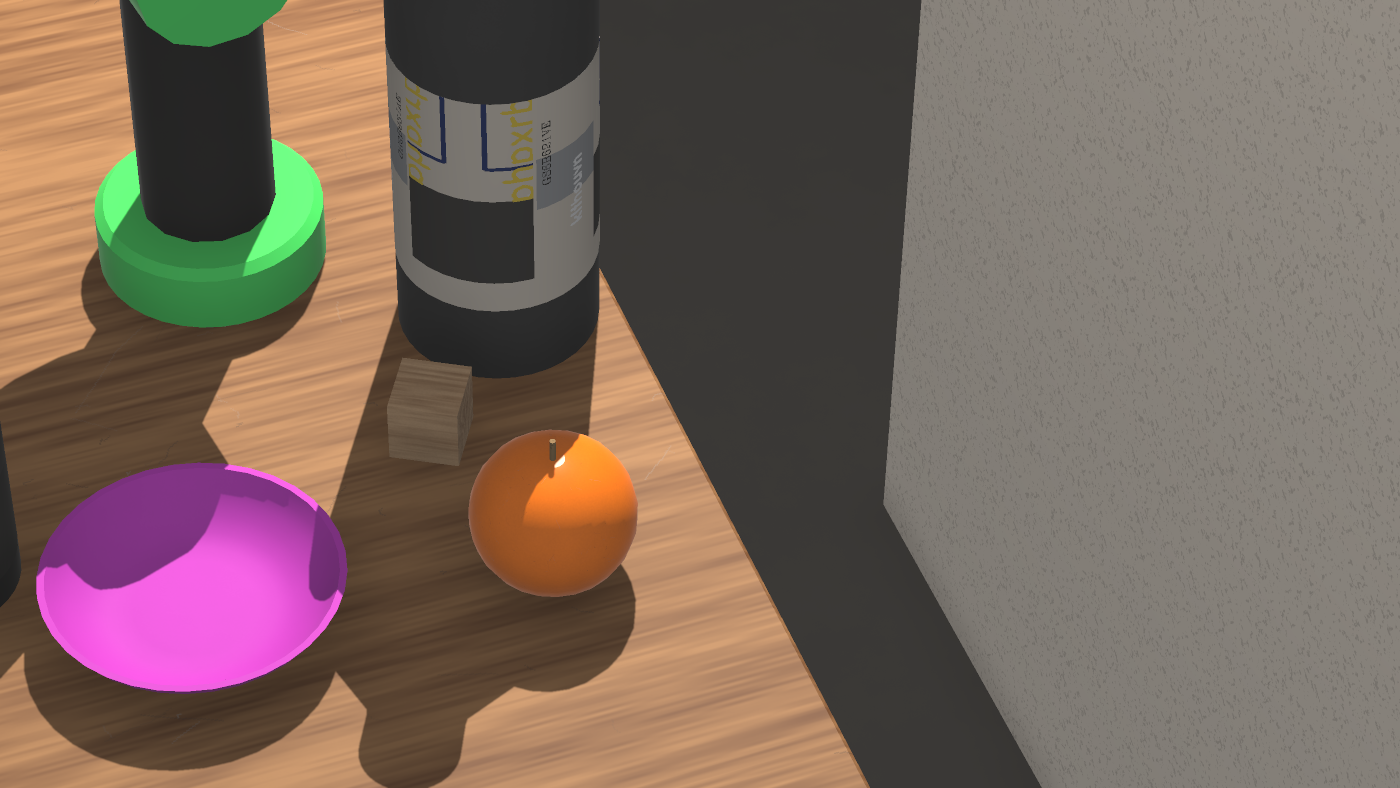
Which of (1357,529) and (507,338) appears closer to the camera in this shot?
(507,338)

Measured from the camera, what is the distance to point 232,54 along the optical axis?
1644 mm

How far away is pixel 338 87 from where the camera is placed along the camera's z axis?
183.7cm

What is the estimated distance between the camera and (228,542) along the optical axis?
5.336ft

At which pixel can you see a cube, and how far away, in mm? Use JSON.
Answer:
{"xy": [430, 411], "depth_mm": 1647}

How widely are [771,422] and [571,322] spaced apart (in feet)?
3.038

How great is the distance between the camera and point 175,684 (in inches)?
61.62

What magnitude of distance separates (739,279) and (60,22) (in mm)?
916

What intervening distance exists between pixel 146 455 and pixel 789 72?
1.267 meters

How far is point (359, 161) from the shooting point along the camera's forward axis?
1.801m

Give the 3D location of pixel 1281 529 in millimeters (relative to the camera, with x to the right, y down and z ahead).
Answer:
(288, 67, 1962)

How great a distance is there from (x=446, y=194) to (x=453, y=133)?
0.115 feet

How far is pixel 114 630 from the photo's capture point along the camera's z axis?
62.69 inches

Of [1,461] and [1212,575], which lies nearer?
[1,461]

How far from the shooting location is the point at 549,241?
165.7 centimetres

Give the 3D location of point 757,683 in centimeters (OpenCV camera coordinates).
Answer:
(2.3, 11.6, 158.5)

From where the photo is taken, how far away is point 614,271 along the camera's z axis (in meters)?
2.720
